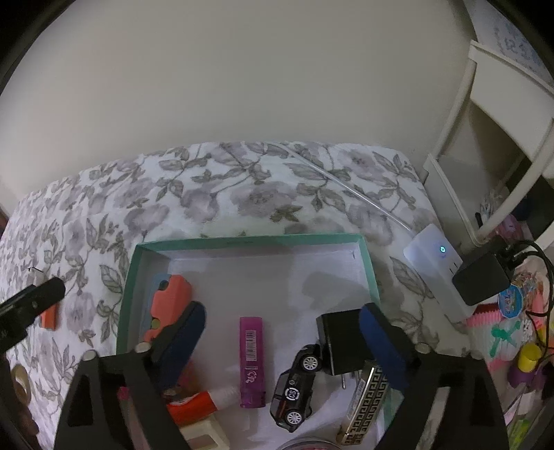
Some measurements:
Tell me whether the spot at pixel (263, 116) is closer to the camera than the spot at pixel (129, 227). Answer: no
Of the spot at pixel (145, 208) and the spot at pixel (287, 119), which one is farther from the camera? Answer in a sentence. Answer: Of the pair the spot at pixel (287, 119) and the spot at pixel (145, 208), the one farther out is the spot at pixel (287, 119).
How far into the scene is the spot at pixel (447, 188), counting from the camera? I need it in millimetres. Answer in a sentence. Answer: The distance between the lens and the spot at pixel (447, 188) is 285 mm.
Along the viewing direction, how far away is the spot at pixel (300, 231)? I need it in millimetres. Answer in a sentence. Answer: The spot at pixel (300, 231) has a depth from the camera of 232 mm.
